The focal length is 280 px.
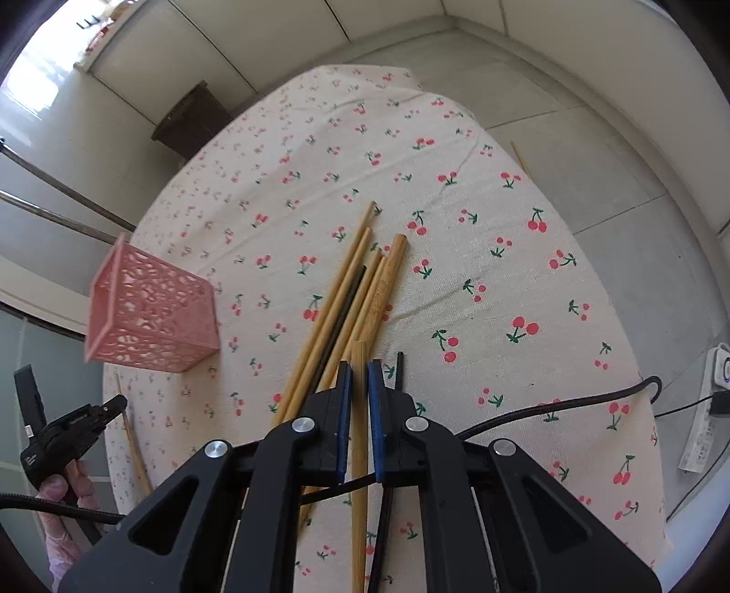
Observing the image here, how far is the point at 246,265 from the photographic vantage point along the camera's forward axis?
0.722 ft

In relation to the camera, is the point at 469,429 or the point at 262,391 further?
the point at 262,391

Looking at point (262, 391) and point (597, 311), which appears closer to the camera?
point (597, 311)

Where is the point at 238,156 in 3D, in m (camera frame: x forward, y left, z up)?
(0.283, 0.146, 0.174)

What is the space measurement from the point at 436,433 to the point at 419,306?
91 mm

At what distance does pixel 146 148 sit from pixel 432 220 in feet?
3.610

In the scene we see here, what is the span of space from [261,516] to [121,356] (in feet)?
0.636

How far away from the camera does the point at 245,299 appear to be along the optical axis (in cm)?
20.9

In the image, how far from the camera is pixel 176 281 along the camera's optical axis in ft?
0.636

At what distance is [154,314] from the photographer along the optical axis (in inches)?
6.40

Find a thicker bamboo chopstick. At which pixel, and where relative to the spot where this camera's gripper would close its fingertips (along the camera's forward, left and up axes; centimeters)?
(360, 365), offset (-1.0, 0.1, 0.9)

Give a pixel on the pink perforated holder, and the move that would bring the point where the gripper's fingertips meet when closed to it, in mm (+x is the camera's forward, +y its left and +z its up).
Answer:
(150,310), offset (30, 150, 30)

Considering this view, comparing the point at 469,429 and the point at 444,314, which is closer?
the point at 469,429

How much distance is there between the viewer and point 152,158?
710 mm

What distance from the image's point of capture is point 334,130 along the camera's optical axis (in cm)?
22.5

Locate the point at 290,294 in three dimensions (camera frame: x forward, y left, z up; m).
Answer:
(0.191, 0.048, 0.005)

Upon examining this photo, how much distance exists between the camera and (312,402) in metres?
0.090

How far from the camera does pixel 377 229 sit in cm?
17.9

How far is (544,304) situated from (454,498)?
0.383 feet
